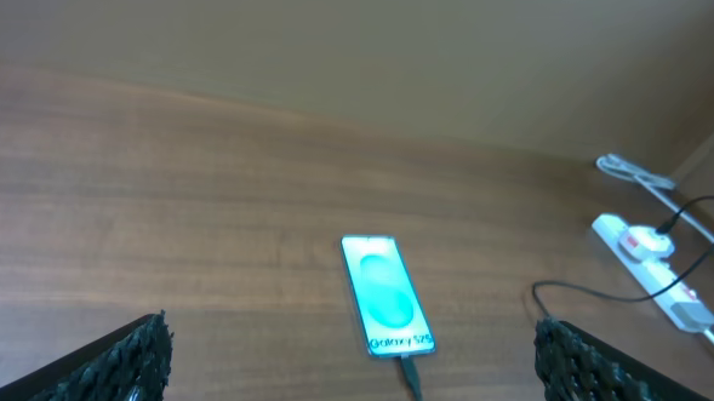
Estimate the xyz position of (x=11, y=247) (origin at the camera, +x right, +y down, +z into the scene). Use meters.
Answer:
(-0.297, 0.041, 0.338)

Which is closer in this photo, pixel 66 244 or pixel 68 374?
pixel 68 374

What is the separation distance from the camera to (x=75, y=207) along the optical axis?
0.388 meters

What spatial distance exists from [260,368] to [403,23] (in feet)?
1.684

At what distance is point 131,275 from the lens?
1.149ft

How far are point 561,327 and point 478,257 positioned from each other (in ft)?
1.444

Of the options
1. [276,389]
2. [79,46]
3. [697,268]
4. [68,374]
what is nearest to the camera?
[68,374]

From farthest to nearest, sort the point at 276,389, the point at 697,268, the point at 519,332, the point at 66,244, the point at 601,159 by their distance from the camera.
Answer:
the point at 601,159
the point at 697,268
the point at 519,332
the point at 66,244
the point at 276,389

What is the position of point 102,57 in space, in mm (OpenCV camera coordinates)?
(-358, -201, 550)

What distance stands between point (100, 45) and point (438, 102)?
0.528 meters

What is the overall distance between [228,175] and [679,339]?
61.9 centimetres

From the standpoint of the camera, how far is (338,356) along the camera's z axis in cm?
34.9

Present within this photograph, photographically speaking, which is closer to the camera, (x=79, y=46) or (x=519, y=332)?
(x=519, y=332)

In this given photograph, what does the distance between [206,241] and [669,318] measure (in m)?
0.610

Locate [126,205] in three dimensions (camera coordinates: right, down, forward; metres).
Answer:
(-0.240, 0.005, 0.409)

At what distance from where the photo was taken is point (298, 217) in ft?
1.542

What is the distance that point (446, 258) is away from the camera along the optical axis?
0.492 m

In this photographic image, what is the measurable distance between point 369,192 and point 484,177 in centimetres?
24.7

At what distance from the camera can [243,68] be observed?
0.596 metres

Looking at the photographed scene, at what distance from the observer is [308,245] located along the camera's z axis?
0.440 meters

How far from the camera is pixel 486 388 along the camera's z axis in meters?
0.367

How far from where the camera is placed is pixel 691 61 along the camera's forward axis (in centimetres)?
74.4
